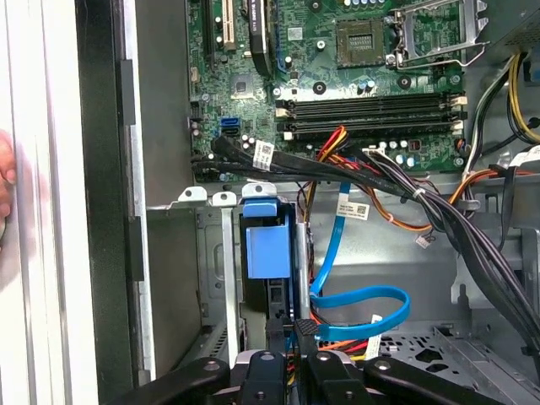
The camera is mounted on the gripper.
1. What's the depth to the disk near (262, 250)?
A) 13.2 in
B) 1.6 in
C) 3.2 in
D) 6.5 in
D
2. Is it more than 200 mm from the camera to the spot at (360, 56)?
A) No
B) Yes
B
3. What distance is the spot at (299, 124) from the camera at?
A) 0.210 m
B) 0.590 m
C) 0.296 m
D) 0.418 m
C
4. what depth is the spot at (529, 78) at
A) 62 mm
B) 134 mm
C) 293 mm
C
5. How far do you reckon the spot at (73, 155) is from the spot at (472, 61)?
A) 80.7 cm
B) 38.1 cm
B
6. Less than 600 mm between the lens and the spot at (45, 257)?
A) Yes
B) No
A
